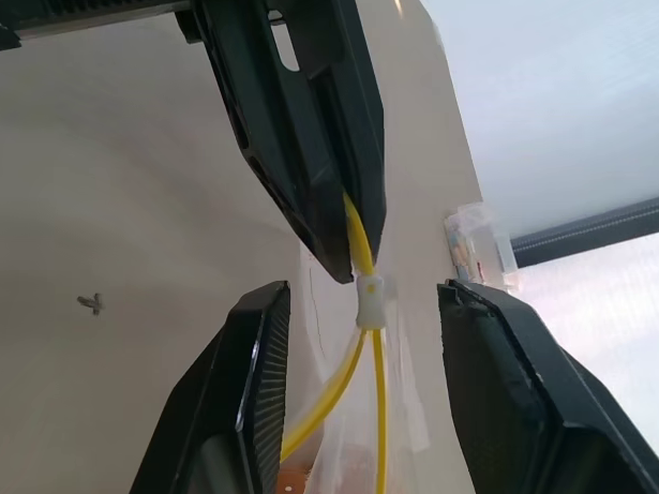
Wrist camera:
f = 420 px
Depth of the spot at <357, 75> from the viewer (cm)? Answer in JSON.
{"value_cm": 9.3}

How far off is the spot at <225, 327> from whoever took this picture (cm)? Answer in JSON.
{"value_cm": 7.4}

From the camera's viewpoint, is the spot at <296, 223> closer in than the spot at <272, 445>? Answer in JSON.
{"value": false}

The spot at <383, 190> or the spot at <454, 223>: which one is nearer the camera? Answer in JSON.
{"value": "spot at <383, 190>"}

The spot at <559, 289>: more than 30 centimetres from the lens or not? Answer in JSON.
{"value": true}

